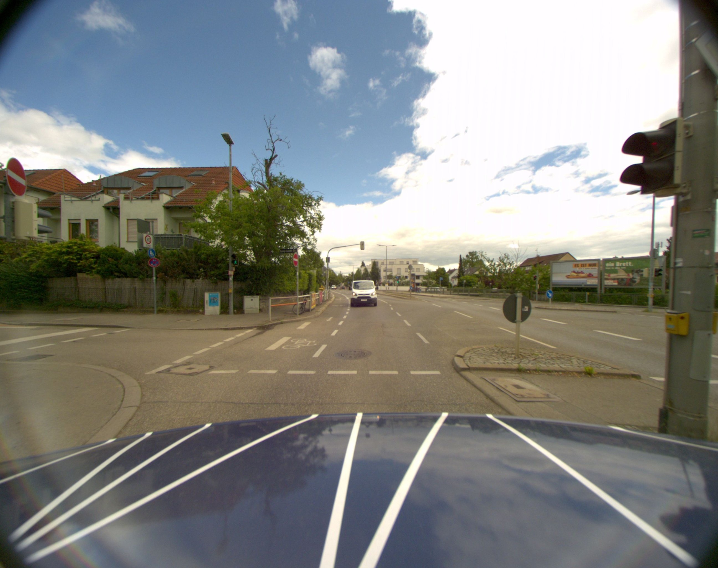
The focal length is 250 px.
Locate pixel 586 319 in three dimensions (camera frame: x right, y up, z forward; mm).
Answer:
(10015, -1468, 11193)

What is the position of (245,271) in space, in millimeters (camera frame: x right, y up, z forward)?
(-5690, 732, 12446)

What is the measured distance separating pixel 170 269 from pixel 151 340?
5.47 metres

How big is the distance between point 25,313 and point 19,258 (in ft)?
8.81

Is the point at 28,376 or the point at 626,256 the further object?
the point at 626,256

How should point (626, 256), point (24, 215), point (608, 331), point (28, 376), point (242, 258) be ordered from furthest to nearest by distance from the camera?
point (626, 256) > point (242, 258) > point (608, 331) > point (28, 376) > point (24, 215)

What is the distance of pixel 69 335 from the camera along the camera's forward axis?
8148mm

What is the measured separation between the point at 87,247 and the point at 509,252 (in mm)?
36994

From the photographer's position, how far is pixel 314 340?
7.76 meters

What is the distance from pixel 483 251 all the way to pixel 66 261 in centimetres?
3734

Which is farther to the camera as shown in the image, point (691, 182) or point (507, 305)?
point (507, 305)

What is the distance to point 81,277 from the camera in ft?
38.6

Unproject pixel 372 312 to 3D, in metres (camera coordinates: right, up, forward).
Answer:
(0.66, -1.40, 13.74)

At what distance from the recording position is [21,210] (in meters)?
3.99

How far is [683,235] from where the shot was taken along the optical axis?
2209 mm

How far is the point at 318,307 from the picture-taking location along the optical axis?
17843mm

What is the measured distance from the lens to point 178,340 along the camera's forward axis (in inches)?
307

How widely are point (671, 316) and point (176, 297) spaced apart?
1493cm

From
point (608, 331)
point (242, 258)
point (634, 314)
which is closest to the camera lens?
point (608, 331)

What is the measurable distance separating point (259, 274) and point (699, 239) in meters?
13.3

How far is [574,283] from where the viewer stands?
2616cm

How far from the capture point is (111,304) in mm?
11885
